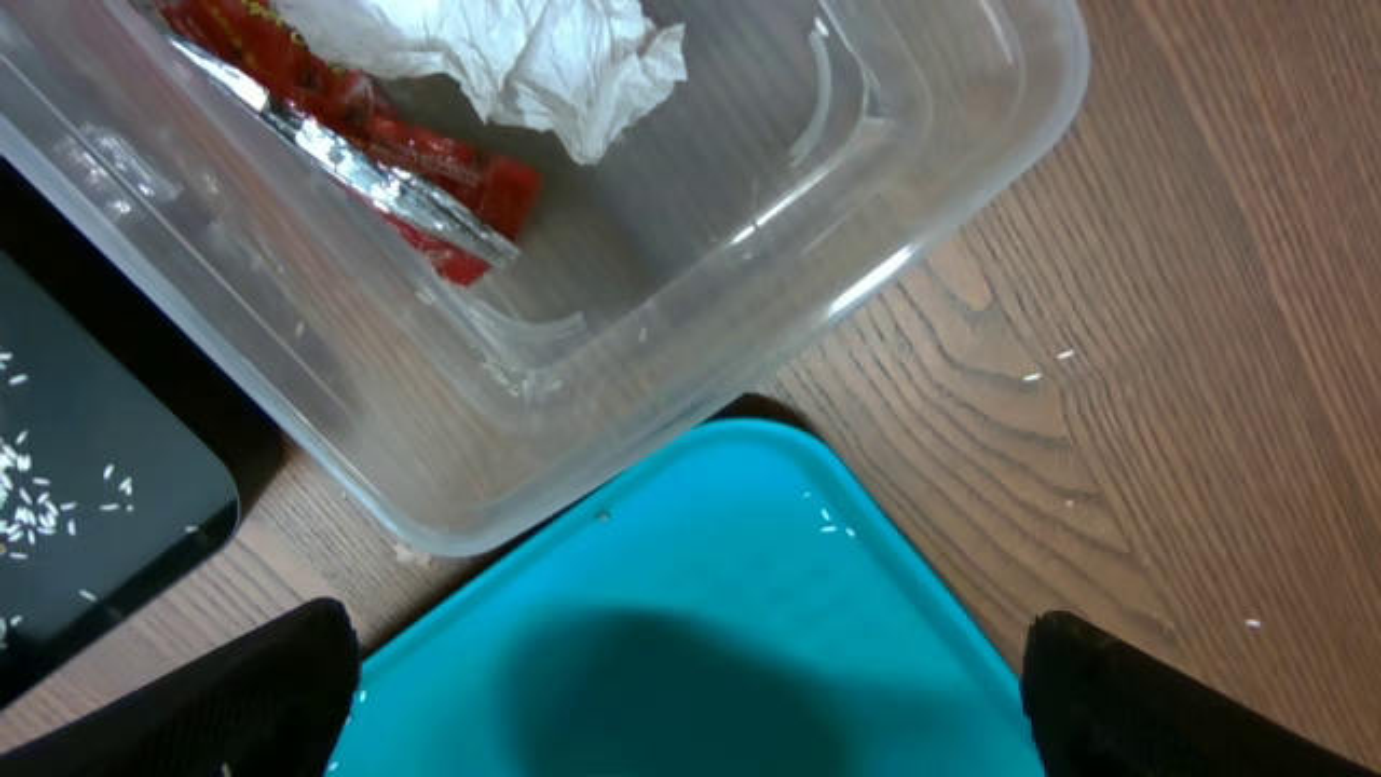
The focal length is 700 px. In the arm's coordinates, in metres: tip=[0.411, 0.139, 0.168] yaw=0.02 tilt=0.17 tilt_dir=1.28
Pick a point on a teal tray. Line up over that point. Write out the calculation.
Teal tray: at (717, 633)
Spot straight below the gripper: (669, 345)
Error right in the image ≈ 0.019 m
Error up in the image ≈ -0.125 m
Image right, in the arm's axes = (cos(yaw), sin(yaw)) = (cos(0.02), sin(0.02)) = (1.000, 0.020)
Image up, in the arm's axes = (-sin(yaw), cos(yaw)) = (-0.020, 1.000)
Move = error right · image right + error up · image up = 0.019 · (1.000, 0.020) + (-0.125) · (-0.020, 1.000) = (0.021, -0.125) m
Goal = tip + move = (0.411, 0.139) + (0.021, -0.125) = (0.432, 0.014) m
Distance to move = √(0.021² + (-0.125)²) = 0.127 m
Lined up to begin with (within 0.02 m)? 0.127 ≥ 0.02, so no
